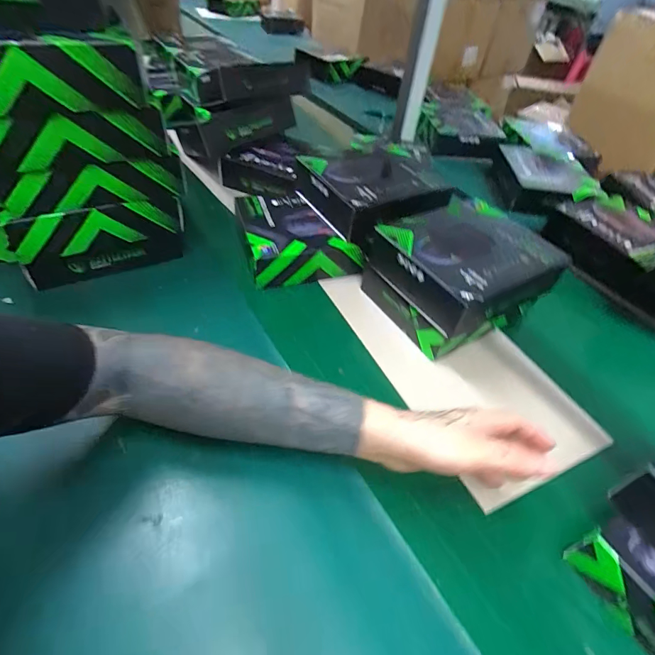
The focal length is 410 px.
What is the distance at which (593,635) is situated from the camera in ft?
1.088

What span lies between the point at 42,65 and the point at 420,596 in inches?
20.80

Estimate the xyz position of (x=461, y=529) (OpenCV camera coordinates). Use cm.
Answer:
(13.1, 19.7, 39.2)

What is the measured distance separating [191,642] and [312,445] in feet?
0.558

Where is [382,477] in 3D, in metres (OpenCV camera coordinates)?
(0.055, 0.151, 0.407)

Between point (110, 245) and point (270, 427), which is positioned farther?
point (110, 245)

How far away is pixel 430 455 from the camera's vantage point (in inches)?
11.93

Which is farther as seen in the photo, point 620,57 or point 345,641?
point 620,57

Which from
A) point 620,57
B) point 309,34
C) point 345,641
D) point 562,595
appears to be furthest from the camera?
point 309,34

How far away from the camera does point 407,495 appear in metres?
0.405

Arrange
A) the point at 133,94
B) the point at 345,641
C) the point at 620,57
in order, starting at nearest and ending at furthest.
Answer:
1. the point at 345,641
2. the point at 133,94
3. the point at 620,57

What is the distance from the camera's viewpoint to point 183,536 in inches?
13.15

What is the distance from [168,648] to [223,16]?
1.922 m

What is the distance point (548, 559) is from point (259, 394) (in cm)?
30.3

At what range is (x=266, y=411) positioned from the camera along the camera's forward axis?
1.077 ft

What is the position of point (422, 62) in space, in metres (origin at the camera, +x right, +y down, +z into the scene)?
(0.185, -0.516, 0.817)

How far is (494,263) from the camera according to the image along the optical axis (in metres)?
0.474

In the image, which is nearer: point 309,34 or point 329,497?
point 329,497

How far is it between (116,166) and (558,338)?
2.080 ft

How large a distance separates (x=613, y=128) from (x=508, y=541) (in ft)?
4.547

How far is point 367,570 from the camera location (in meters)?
0.327

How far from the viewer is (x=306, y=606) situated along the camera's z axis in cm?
31.8

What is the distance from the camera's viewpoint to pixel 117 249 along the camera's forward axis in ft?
1.691
